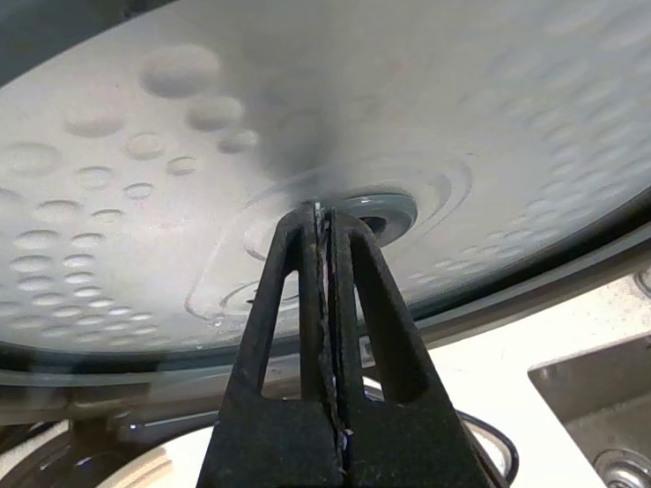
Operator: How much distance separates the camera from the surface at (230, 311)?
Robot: roughly 19.9 cm
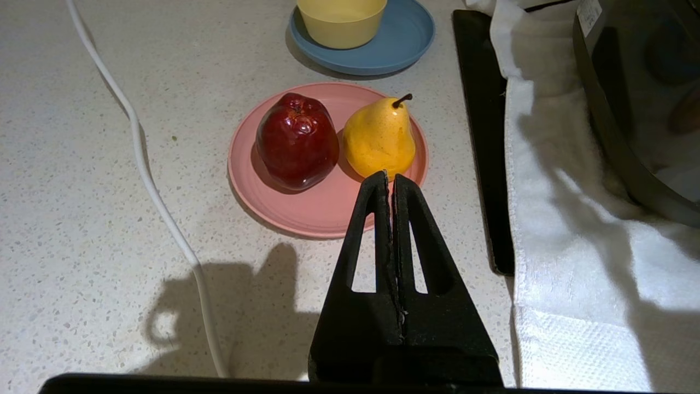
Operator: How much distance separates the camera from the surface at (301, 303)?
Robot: roughly 30.3 cm
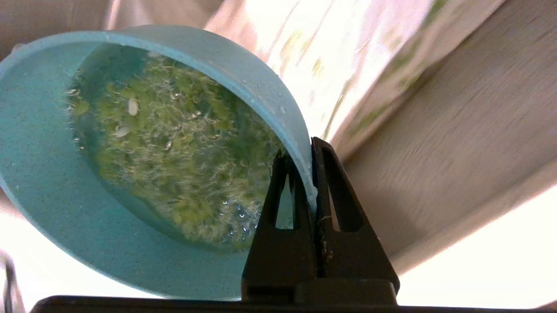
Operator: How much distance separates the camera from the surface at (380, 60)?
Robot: roughly 33.3 cm
